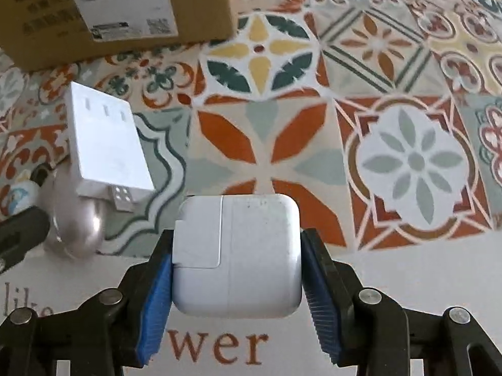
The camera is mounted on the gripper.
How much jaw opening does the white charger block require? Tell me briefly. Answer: 0.044 m
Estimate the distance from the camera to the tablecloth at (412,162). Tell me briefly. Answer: About 0.165 m.
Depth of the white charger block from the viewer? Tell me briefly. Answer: Approximately 0.100 m.
